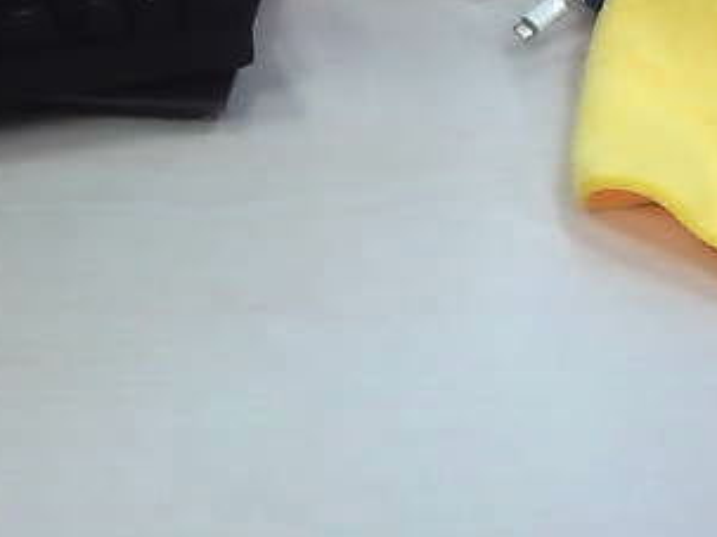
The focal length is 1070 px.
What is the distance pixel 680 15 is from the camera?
0.443 m

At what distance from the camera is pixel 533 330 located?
1.064 ft

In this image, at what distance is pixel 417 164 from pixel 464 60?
91mm

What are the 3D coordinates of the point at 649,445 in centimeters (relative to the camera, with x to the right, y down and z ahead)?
(7.8, 4.8, 28.9)

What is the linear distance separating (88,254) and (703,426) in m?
0.192

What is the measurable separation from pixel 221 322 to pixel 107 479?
0.065 metres

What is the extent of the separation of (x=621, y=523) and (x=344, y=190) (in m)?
0.159

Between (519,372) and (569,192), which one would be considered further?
(569,192)

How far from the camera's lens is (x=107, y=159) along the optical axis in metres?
0.385

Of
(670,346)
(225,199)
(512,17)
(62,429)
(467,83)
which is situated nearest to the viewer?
(62,429)

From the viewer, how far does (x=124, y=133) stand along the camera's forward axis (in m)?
0.399

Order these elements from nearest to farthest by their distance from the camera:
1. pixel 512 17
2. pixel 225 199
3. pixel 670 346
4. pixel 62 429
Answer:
1. pixel 62 429
2. pixel 670 346
3. pixel 225 199
4. pixel 512 17

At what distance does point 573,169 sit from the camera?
1.246ft

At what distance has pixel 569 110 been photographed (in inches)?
17.12

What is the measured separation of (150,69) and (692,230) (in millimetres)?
199

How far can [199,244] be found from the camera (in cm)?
34.8

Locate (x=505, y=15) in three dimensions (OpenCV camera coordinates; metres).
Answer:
(0.069, -0.119, 0.504)

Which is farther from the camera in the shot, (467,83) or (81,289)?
(467,83)

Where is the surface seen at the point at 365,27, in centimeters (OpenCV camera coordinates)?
(0.3, -11.0, 48.6)

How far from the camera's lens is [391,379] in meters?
0.304

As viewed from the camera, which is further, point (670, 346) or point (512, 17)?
point (512, 17)

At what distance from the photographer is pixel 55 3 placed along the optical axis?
0.389m

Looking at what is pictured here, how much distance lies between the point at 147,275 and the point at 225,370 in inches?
1.95
